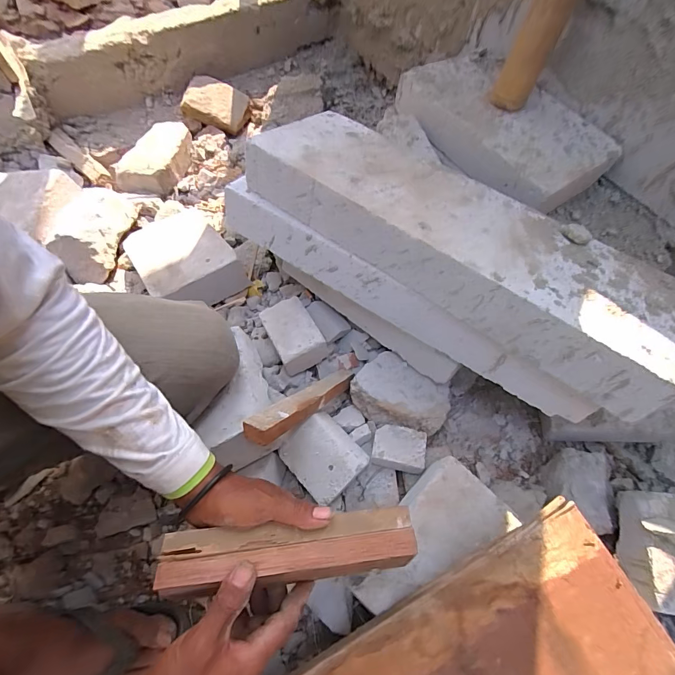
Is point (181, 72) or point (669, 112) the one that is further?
point (181, 72)

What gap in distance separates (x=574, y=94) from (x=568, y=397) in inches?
24.55

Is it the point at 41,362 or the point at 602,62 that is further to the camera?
the point at 602,62

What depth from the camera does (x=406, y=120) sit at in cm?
72.3

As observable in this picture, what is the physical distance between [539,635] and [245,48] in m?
1.388

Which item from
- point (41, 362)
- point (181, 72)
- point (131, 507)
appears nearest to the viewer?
point (41, 362)

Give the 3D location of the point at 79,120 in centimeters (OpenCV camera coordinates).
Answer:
(-67.0, -56.4, 95.9)

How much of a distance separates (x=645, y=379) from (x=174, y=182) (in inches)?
38.86

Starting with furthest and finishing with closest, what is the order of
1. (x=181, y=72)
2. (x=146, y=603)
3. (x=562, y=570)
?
(x=181, y=72), (x=146, y=603), (x=562, y=570)

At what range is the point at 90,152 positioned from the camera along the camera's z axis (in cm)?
93.0

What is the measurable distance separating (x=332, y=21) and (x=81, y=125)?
2.587 ft

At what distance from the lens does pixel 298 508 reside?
33.5 cm

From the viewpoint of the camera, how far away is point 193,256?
674mm

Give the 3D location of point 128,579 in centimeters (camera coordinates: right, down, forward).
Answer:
(-28.4, 32.9, 50.2)

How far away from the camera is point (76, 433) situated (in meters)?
0.318

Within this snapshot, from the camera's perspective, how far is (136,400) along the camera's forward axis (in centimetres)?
32.5

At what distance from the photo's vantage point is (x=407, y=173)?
54.7 cm

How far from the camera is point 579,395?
1.452ft

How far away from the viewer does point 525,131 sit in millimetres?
685

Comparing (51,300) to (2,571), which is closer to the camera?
(51,300)

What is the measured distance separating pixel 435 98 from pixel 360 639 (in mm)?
875

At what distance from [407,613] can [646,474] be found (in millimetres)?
488

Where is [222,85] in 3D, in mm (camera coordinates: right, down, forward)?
(-315, -687, 1007)
